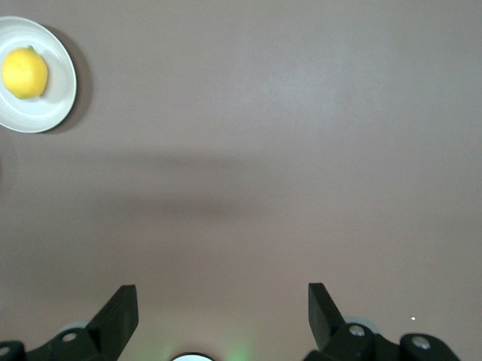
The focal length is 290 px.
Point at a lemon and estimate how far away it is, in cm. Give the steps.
Position in the image: (24, 68)
Edge pixels: (20, 48), (28, 97)
Size in the image = sqrt((28 - 20)^2 + (97 - 48)^2) = 50 px
True size ≈ 8.2 cm
Depth = focal length * true size / size in the image = 290 * 8.2 / 50 = 47.6 cm
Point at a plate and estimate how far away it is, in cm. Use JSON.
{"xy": [38, 114], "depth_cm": 55.1}
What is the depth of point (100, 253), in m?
0.62
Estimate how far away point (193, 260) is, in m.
0.62
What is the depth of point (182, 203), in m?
0.59
